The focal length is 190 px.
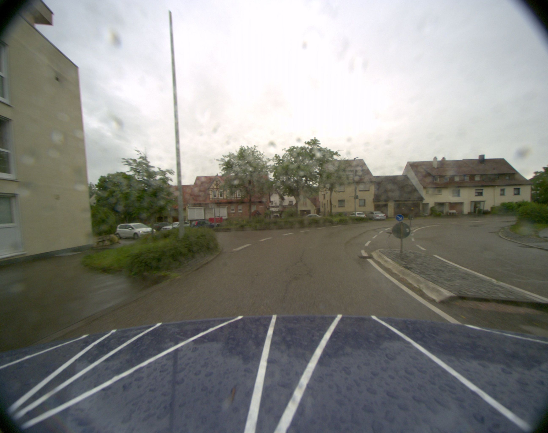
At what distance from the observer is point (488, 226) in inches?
759

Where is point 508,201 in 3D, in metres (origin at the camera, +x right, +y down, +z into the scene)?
(41.89, -3.02, 34.49)

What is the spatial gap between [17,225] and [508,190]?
58442 mm

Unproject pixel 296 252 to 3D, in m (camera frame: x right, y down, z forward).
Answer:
(0.95, 1.48, 8.51)

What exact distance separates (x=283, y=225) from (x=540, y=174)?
52250 mm

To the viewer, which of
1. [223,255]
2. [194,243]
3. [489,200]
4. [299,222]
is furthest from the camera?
[489,200]

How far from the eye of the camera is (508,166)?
3697 cm

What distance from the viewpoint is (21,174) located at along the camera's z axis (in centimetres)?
746

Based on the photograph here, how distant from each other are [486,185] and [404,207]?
14455mm

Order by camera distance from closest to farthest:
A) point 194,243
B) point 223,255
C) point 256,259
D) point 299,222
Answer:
1. point 194,243
2. point 256,259
3. point 223,255
4. point 299,222

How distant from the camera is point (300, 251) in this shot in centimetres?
875

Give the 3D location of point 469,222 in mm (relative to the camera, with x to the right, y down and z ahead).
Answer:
(23672, 464, 23495)

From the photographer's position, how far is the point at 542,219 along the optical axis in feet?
53.2

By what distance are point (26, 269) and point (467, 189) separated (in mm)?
52121

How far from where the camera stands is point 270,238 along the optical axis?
1296cm

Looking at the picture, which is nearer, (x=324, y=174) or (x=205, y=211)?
(x=324, y=174)

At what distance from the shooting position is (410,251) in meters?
8.79

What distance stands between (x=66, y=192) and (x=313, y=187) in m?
24.1

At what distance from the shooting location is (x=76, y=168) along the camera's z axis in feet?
33.0

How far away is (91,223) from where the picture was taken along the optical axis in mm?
11259

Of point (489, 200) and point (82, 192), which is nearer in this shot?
point (82, 192)

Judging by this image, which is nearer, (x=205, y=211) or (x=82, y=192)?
(x=82, y=192)

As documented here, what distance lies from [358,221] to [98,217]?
2495 centimetres
